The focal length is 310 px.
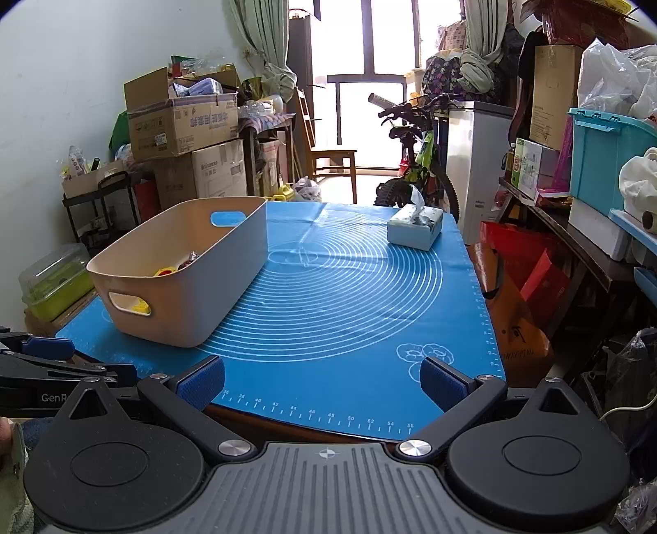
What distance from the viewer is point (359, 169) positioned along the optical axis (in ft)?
10.246

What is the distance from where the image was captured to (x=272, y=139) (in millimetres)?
1787

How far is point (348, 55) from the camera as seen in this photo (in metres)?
2.548

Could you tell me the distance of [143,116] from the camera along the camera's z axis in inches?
35.07

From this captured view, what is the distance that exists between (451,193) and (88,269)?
1.600 m

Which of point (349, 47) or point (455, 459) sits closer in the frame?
point (455, 459)

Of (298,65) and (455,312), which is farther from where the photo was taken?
(298,65)

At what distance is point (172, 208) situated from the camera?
0.517 metres

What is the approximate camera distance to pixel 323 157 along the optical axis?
2099mm

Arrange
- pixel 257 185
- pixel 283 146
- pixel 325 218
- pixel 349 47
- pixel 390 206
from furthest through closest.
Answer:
1. pixel 349 47
2. pixel 283 146
3. pixel 257 185
4. pixel 390 206
5. pixel 325 218

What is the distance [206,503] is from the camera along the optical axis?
0.040 m

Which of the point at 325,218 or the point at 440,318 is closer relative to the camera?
the point at 440,318

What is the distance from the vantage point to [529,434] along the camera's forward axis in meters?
0.053

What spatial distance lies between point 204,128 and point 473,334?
3.986 feet

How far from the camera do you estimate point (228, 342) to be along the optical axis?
0.375m

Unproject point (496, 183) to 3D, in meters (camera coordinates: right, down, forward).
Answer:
(0.880, -0.550, 1.362)

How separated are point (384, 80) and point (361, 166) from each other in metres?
1.031

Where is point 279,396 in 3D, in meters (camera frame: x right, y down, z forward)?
(-0.051, 0.111, 0.303)

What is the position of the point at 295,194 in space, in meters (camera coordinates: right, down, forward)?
(-0.224, -0.645, 2.013)

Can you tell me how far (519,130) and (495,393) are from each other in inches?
57.92

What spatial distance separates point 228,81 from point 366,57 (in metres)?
2.156

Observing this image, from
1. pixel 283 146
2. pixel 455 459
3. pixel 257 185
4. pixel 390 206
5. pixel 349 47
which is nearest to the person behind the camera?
pixel 455 459

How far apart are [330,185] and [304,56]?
118.8 centimetres
